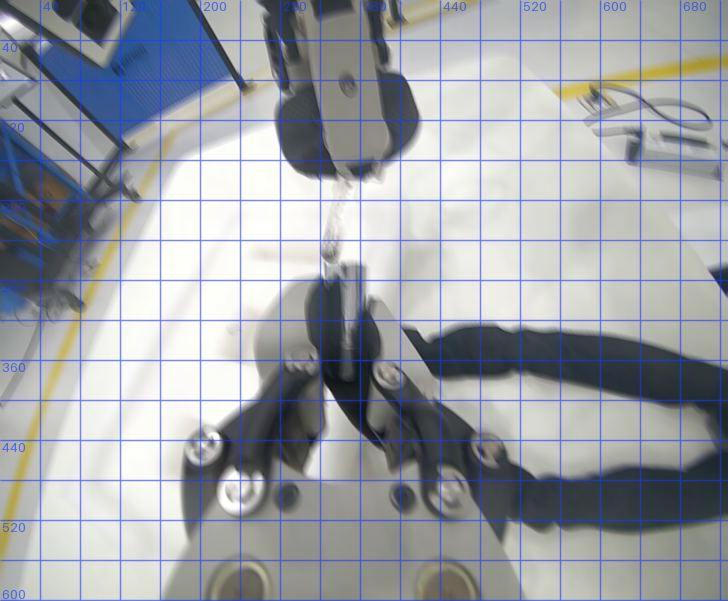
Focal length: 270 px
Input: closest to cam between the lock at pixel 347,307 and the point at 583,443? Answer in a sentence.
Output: Between the lock at pixel 347,307 and the point at 583,443, the one more in the foreground is the lock at pixel 347,307.
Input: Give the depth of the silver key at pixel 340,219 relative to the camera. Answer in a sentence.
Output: The camera is separated from the silver key at pixel 340,219 by 12.2 cm.
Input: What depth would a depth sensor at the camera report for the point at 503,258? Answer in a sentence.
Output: From where the picture was taken, the point at 503,258 is about 22.2 cm away.
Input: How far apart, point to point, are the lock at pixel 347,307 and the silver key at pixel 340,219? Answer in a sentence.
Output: Taking depth into account, the lock at pixel 347,307 and the silver key at pixel 340,219 are 4.0 cm apart.
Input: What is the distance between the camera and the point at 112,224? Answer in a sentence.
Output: The estimated depth of the point at 112,224 from the camera is 202.2 cm.
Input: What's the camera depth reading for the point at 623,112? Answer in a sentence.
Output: Relative to the camera, the point at 623,112 sits at a depth of 100.7 cm.
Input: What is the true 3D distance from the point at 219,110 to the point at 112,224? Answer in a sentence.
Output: Between the point at 219,110 and the point at 112,224, the distance is 140.1 cm.
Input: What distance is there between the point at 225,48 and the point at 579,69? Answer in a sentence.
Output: Measured point to point, the point at 225,48 and the point at 579,69 are 263.8 cm apart.
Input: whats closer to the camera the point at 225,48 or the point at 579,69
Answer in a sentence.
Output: Between the point at 579,69 and the point at 225,48, the nearer to the camera turns out to be the point at 579,69.
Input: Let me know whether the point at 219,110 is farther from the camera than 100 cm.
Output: yes
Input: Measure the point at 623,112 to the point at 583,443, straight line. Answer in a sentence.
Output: As the crow flies, the point at 623,112 to the point at 583,443 is 158.9 cm.
